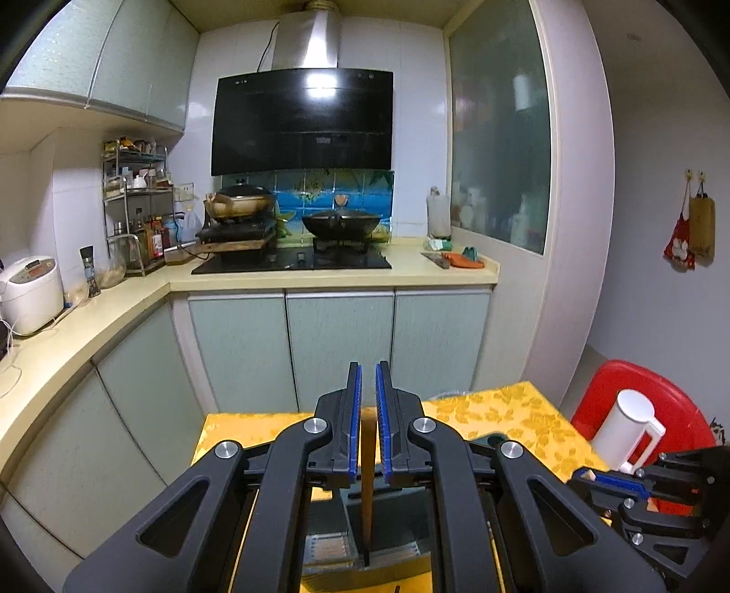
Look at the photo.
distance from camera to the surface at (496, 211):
38 inches
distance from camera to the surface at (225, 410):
42 inches
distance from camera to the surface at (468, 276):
38 inches
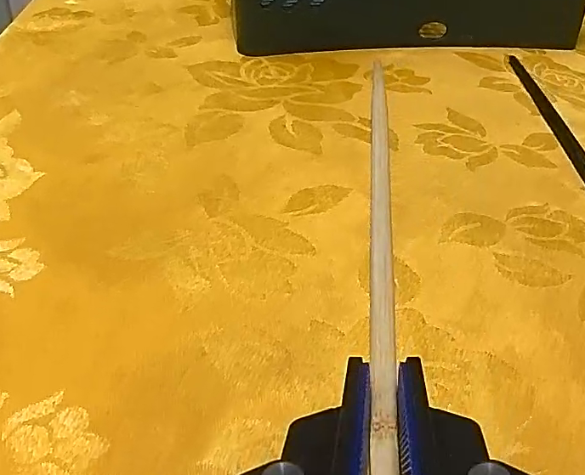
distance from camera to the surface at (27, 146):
8 inches
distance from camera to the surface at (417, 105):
9 inches
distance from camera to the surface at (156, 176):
8 inches
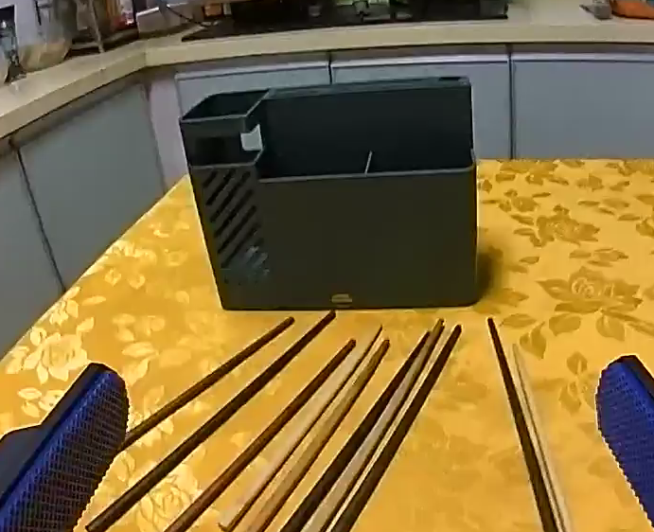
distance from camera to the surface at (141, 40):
58 inches
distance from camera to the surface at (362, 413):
14 inches
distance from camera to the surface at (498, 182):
25 inches
